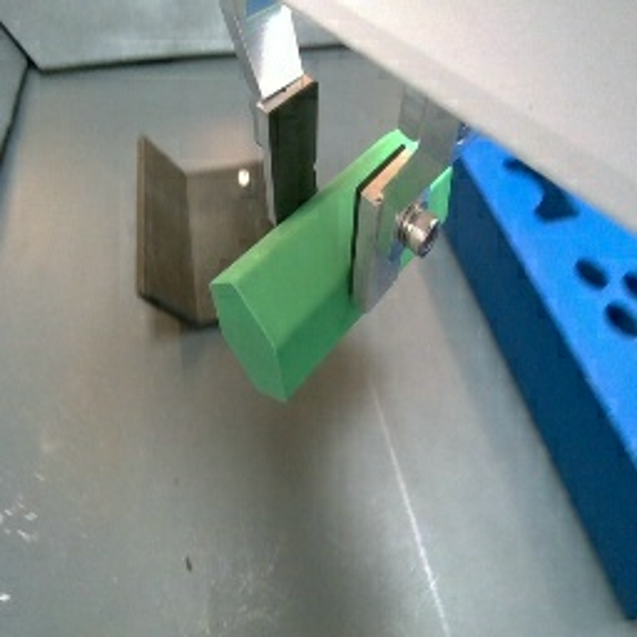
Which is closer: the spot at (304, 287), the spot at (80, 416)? the spot at (304, 287)
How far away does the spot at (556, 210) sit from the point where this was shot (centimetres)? 27 cm
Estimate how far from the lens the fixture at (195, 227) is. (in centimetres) 29 cm
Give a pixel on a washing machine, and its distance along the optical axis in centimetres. The camera can't see the washing machine from here.
